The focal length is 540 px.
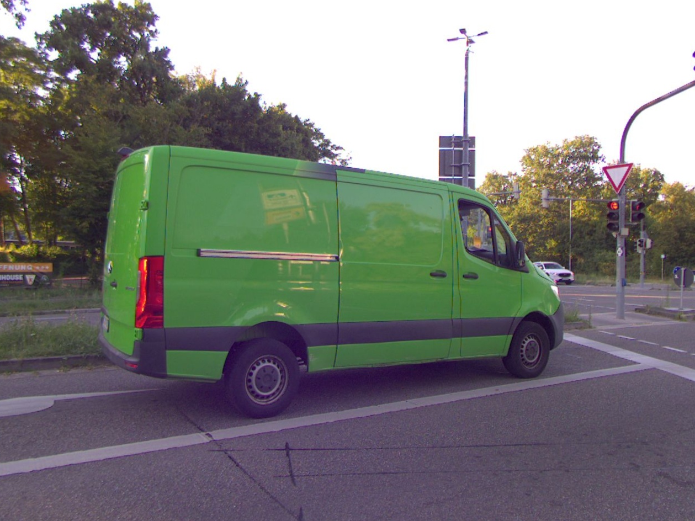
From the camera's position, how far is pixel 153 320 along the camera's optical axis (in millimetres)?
4385

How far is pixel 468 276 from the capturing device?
6346mm

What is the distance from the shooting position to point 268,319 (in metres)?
5.16

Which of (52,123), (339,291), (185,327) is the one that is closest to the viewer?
(185,327)

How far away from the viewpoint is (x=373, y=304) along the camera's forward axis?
5557 mm

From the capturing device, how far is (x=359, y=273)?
216 inches

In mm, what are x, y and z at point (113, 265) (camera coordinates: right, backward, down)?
(-2041, -4643, 41)

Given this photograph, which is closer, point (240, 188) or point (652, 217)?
point (240, 188)

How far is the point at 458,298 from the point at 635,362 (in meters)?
3.31

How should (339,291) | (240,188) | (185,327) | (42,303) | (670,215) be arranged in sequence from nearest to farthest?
(185,327) → (240,188) → (339,291) → (42,303) → (670,215)

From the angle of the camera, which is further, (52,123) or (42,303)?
(52,123)

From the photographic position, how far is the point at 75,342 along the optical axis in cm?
697

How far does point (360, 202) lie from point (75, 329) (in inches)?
171

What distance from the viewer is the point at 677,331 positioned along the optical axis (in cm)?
1144

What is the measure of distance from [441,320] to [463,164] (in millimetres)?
27607

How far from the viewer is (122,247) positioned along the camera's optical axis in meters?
4.50

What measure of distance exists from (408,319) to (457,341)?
0.75 m

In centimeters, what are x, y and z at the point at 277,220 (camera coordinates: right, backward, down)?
(-66, -500, -36)

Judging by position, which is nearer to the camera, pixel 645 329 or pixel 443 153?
pixel 645 329

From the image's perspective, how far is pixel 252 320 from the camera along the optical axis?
506cm

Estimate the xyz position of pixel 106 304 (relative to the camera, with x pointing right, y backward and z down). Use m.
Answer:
(-2.21, -4.87, 0.39)

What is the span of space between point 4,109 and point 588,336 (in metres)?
44.9

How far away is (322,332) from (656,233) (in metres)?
71.2
